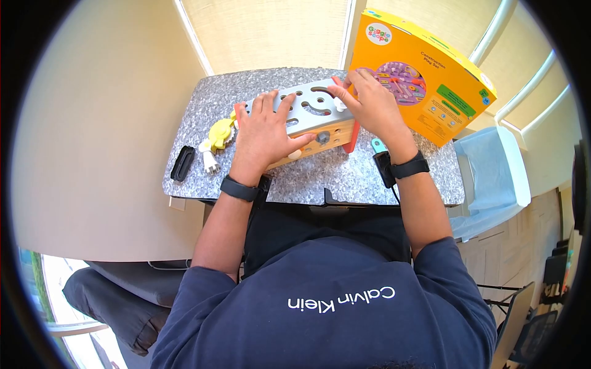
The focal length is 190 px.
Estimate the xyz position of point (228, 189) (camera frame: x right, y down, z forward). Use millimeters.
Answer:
(-114, 3, 289)

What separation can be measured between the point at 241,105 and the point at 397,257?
0.523 metres

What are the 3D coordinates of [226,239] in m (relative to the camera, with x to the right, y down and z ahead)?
(-0.125, 0.088, 0.296)

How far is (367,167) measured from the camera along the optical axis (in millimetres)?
480

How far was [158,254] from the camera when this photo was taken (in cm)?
66.9

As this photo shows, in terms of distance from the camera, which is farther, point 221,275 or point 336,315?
point 221,275

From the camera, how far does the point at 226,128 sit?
0.476 metres

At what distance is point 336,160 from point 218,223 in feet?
1.084

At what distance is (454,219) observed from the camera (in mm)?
756

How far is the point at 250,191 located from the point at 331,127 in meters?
0.203

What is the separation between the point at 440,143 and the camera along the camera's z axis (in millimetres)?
483

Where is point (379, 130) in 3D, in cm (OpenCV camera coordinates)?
(12.5, -9.0, 26.8)

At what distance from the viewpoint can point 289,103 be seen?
0.333 metres

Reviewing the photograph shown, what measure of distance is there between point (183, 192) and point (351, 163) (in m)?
0.473

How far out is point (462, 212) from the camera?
95.8 cm

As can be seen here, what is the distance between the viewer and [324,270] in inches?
10.24

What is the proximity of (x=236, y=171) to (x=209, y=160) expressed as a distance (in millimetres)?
223

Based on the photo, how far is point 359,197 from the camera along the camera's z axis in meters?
0.461

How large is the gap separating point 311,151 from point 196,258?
32.9cm

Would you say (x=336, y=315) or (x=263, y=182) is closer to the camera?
(x=336, y=315)
